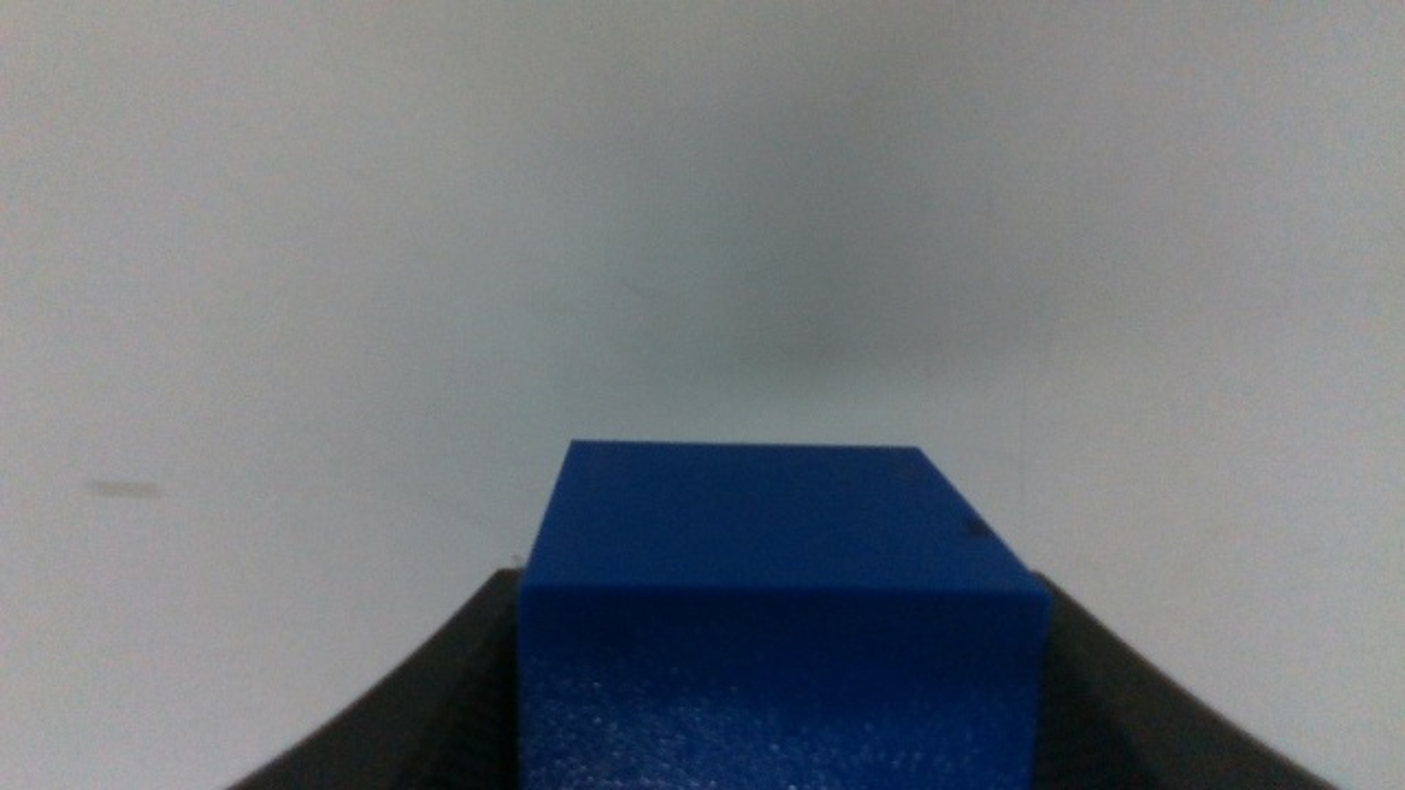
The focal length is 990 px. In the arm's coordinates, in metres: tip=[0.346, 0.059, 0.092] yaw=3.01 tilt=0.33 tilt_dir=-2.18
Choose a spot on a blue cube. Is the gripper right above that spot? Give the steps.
Blue cube: at (773, 593)
Spot straight below the gripper: (749, 667)
Offset right in the image ~ 0.001 m
Offset up in the image ~ 0.011 m
Image right, in the arm's axes = (cos(yaw), sin(yaw)) = (cos(3.01), sin(3.01)) = (-0.991, 0.131)
Image up, in the arm's axes = (-sin(yaw), cos(yaw)) = (-0.131, -0.991)
Move = offset right * image right + offset up * image up = 0.001 * (-0.991, 0.131) + 0.011 * (-0.131, -0.991) = (-0.002, -0.011) m
New position = tip + move = (0.346, 0.059) + (-0.002, -0.011) = (0.344, 0.048) m
Length of the move = sqrt((-0.002)**2 + (-0.011)**2) = 0.011 m
Lined up (within 0.02 m)? 0.011 < 0.02, so yes
